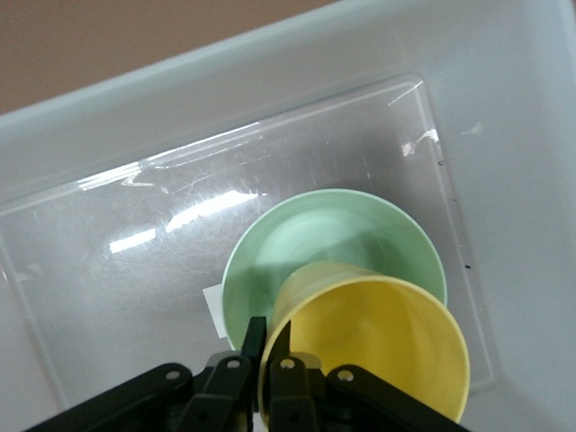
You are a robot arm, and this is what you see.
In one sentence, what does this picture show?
It shows a black gripper grasping a yellow cup next to a light green, bowl-like container in a see-through plastic bin.
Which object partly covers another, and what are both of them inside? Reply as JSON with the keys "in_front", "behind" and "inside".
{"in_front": "yellow cup", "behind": "light green round container", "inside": "translucent plastic bin"}
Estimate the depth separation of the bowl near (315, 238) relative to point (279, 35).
Approx. 9.6 cm.
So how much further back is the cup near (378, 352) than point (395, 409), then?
Approx. 9.9 cm.
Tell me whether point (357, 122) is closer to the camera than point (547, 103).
Nope.
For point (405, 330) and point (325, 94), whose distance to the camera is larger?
Point (325, 94).
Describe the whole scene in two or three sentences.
A black gripper holds the rim of a yellow cup over a pale green, round container. They are inside a translucent plastic bin whose shiny bottom reflects bright light. A plain brown surface is visible beyond the bin's edge.
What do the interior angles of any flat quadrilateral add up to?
They add up to 360 degrees.
